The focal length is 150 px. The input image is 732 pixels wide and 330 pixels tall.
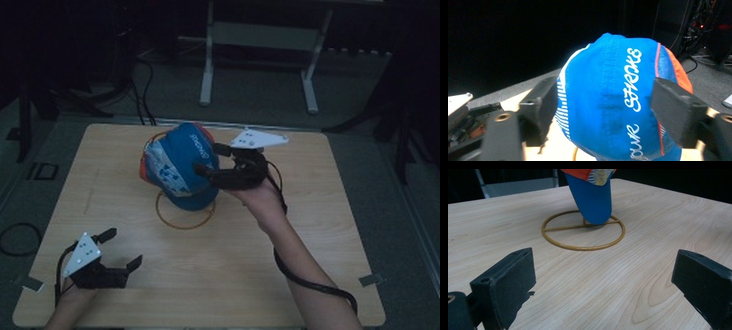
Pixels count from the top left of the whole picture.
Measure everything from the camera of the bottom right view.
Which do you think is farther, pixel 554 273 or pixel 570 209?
pixel 570 209

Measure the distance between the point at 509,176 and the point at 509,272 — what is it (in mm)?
1903

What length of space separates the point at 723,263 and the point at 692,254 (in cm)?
19.1

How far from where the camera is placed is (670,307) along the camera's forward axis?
147mm

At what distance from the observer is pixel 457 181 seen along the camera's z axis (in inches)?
47.85

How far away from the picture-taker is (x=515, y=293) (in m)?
0.072

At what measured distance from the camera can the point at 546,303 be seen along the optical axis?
0.479 ft

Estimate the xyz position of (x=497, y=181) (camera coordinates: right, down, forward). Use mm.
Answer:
(-969, -714, 1513)

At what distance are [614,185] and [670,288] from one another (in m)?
0.522

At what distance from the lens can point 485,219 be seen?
29.7 cm

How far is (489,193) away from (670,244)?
1.678 metres

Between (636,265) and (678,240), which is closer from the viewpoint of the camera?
(636,265)

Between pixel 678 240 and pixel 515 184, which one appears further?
pixel 515 184

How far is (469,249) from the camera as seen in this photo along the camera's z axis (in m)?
0.215

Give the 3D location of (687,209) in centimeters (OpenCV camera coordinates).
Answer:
(26.9, -11.1, 39.4)

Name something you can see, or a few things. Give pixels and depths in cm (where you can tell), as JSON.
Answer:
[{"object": "ring", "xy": [582, 230]}, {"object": "brim", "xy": [592, 199], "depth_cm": 23.7}]

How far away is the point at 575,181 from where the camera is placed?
21.6cm

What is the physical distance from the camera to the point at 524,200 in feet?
1.327
